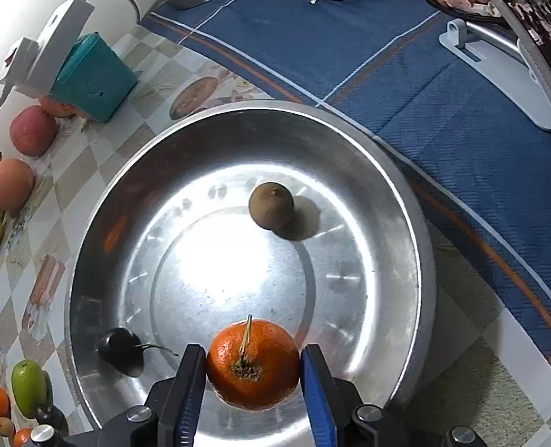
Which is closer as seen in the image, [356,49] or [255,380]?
[255,380]

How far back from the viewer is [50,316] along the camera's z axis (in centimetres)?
24.5

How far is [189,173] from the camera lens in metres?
0.23

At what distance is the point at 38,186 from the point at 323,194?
14.58 inches

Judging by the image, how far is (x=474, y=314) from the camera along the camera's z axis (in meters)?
0.14

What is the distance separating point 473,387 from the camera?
0.396 feet

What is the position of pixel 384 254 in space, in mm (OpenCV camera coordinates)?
(54, 14, 153)

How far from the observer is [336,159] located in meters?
0.17

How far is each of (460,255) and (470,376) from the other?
0.203ft

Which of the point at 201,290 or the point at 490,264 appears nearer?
the point at 490,264

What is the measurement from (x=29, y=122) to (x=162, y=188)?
0.984ft

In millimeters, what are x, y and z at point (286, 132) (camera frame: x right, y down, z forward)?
(7, -54, 188)

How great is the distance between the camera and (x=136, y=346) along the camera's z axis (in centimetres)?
19.3

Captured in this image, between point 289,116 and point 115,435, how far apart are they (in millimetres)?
172

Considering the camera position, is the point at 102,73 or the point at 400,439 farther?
the point at 102,73

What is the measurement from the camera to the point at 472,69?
7.32 inches

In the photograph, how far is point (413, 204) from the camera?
135 mm
